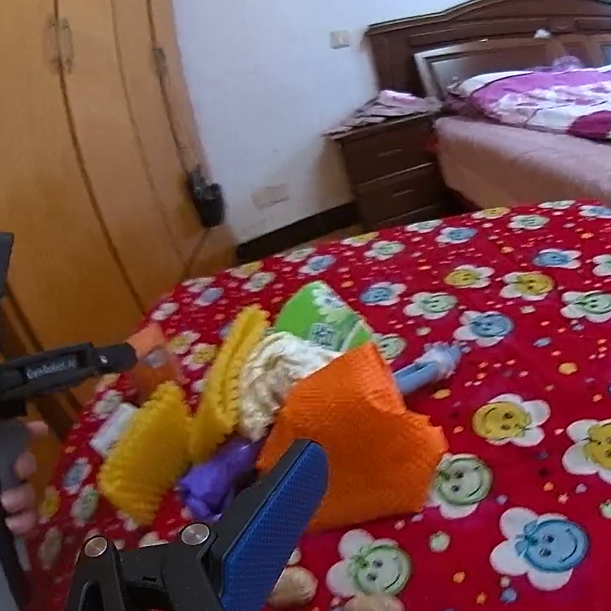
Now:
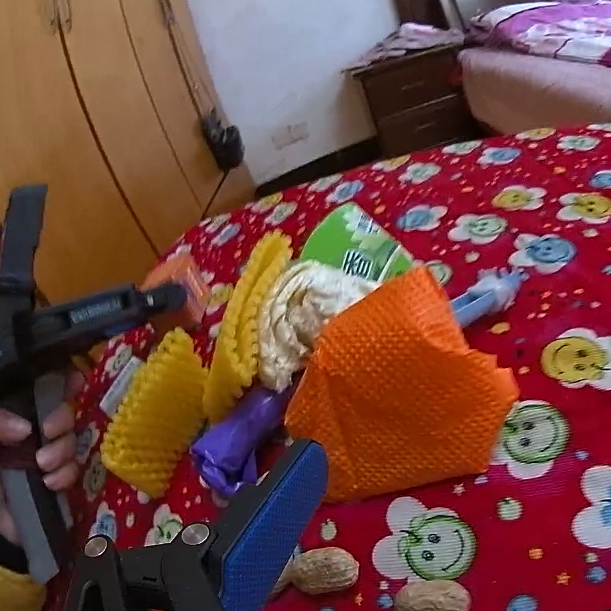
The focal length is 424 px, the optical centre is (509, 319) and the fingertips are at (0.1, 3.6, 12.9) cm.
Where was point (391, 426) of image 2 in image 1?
[344, 471]
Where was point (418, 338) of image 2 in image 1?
[363, 400]
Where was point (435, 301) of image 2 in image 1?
[378, 371]
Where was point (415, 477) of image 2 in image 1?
[364, 513]
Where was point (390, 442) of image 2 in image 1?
[343, 484]
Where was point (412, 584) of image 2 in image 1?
[358, 599]
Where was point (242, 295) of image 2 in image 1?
[226, 357]
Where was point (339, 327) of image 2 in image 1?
[304, 389]
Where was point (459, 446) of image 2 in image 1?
[398, 488]
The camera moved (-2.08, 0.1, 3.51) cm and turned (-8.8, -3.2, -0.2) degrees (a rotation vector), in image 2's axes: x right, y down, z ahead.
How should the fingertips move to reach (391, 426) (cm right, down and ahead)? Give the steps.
Same point in image 1: (344, 471)
Lens distortion: too large to triangulate
Depth ≈ 14.2 cm
Right of the camera ≈ -4.2 cm
Down from the camera ≈ 3.8 cm
From the fingertips = (right, down, depth) - fingertips = (-4.2, 3.8, 14.2) - (0.1, 3.6, 12.9) = (-4.3, 0.2, 1.3) cm
If I closed now, would that point be between the fingertips? maybe
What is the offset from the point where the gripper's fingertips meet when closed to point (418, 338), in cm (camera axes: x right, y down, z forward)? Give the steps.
Same point in image 1: (363, 400)
Lens distortion: too large to triangulate
Depth ≈ 13.4 cm
Right of the camera = (x - centre x) · depth / focal length = (418 - 509) · 13.4 / 424 = -2.9 cm
Down from the camera = (y - centre y) · depth / focal length = (338 - 319) · 13.4 / 424 = 0.6 cm
From the fingertips = (right, down, depth) - fingertips = (-2.9, 0.6, 13.4) - (0.1, 3.6, 12.9) = (-3.0, -3.0, 0.5) cm
If I closed now, would that point be between the fingertips? no
